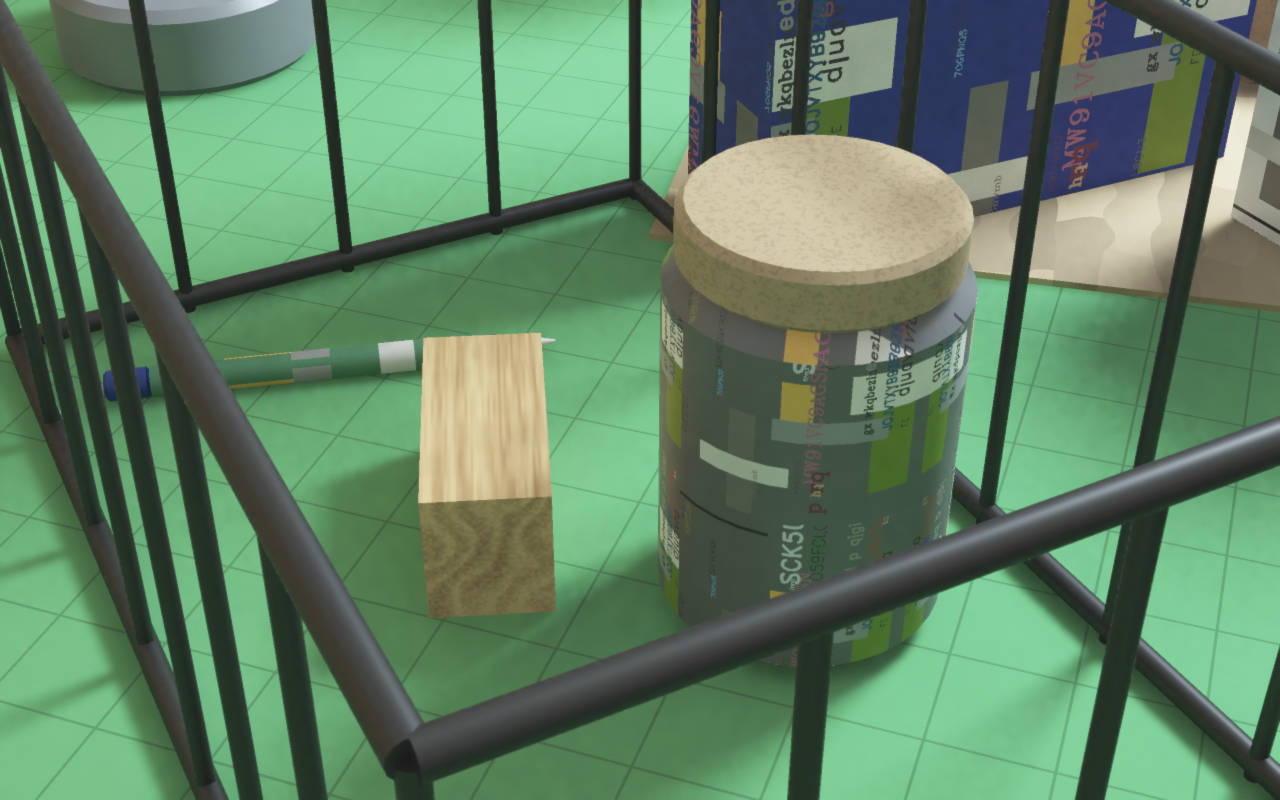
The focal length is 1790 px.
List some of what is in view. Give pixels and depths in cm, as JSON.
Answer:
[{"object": "jar", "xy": [809, 374], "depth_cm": 37.5}]

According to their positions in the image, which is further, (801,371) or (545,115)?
(545,115)

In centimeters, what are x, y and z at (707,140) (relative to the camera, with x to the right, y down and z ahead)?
(2.1, -8.1, 55.8)

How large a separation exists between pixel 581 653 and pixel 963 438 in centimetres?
13.8

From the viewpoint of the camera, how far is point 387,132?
2.174 ft

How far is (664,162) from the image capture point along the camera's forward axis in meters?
0.64

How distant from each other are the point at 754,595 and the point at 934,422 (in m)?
0.06

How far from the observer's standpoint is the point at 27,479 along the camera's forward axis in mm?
492

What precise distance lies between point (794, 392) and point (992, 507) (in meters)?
0.11

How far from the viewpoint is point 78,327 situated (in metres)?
0.38

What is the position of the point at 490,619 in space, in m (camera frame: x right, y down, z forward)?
(-0.037, 0.055, 0.446)

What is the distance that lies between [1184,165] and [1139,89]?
4.4cm

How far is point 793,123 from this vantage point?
506mm

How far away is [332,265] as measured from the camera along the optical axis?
22.66 inches

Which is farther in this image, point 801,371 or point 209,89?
point 209,89

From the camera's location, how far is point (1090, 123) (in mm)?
605

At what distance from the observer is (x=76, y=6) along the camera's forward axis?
2.217ft

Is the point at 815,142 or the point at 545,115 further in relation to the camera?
the point at 545,115
